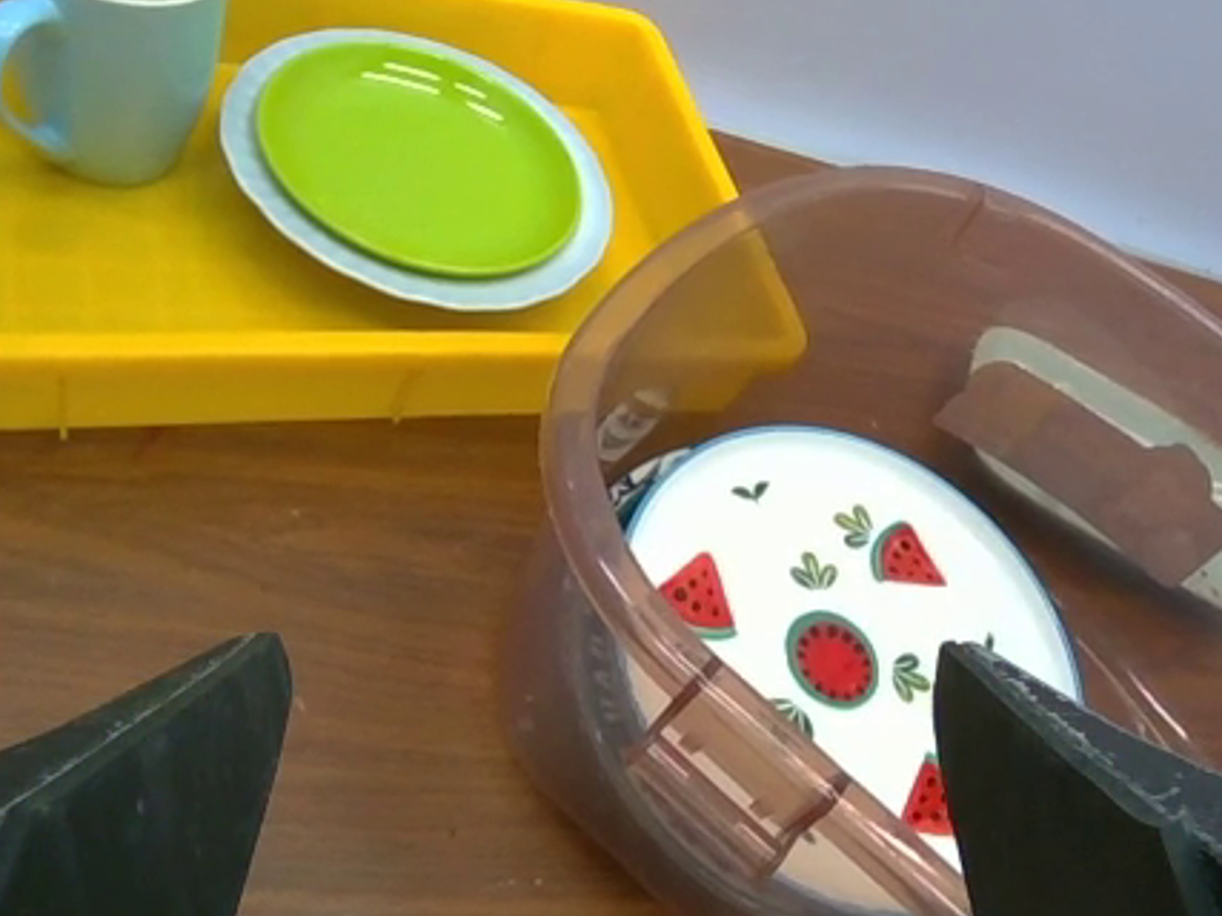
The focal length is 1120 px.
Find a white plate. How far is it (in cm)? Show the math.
Location: (456, 293)
Edge pixels: (230, 89), (606, 250)
Apparent size = sqrt((606 - 230)^2 + (250 - 89)^2) = 409 px
True size: about 18.0 cm
Distance = focal length * true size / apparent size = 1120 * 18.0 / 409 = 49.3 cm
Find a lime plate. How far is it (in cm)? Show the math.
Location: (416, 150)
Edge pixels: (265, 93), (579, 218)
Apparent size = sqrt((579 - 265)^2 + (218 - 93)^2) = 338 px
True size: about 15.0 cm
Distance = focal length * true size / apparent size = 1120 * 15.0 / 338 = 49.7 cm
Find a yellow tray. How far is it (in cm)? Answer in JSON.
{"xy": [24, 299], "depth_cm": 43.2}
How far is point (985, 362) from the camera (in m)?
0.52
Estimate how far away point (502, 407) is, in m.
0.48
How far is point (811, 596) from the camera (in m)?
0.46
